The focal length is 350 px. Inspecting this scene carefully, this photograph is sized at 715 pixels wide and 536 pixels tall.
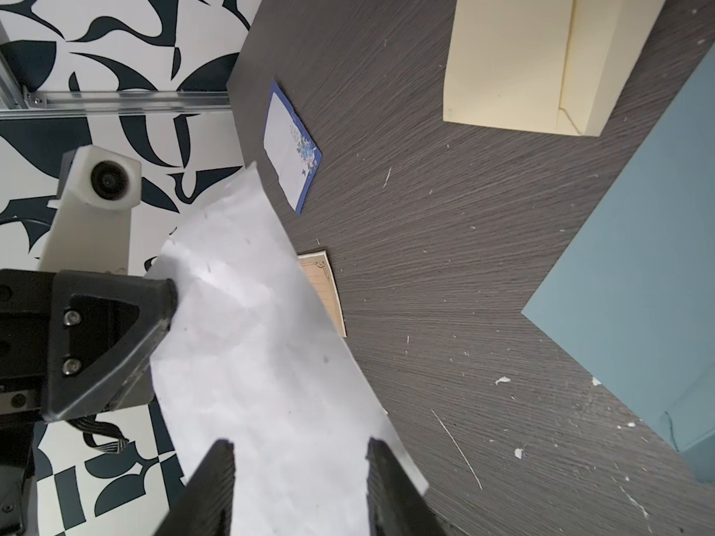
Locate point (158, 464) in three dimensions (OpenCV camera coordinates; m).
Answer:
(-0.390, 0.357, 0.645)

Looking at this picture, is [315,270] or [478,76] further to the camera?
[315,270]

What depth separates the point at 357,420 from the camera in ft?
0.333

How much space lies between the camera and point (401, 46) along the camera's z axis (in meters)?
0.336

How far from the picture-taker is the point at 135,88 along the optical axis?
63.9 centimetres

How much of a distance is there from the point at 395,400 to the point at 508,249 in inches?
10.01

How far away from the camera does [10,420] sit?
14.4cm

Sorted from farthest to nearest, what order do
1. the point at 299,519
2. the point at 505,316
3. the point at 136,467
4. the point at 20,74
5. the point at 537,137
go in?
the point at 136,467 > the point at 20,74 > the point at 505,316 > the point at 537,137 > the point at 299,519

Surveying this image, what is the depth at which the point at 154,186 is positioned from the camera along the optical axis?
68.4 centimetres

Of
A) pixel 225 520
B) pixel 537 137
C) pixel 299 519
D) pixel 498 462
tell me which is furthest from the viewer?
pixel 498 462

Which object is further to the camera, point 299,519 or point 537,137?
point 537,137

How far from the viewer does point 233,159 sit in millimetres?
777

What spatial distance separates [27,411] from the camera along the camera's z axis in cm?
14.9

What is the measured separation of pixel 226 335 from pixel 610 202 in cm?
23.7

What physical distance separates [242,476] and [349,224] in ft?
1.221

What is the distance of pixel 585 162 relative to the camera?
0.243m

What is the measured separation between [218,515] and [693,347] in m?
0.259

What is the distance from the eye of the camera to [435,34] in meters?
0.304

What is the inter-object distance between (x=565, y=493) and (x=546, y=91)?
283mm

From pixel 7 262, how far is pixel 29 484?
541mm

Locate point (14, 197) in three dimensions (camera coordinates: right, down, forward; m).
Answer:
(-0.625, -0.120, 0.549)

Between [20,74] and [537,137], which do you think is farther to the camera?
[20,74]

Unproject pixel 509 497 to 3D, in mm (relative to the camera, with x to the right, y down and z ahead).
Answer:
(136, 196, 354)
